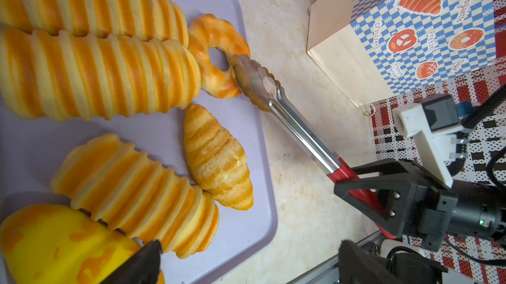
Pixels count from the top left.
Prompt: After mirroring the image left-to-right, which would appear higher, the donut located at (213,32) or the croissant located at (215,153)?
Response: the donut

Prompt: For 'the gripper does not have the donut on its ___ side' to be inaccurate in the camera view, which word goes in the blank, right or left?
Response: left

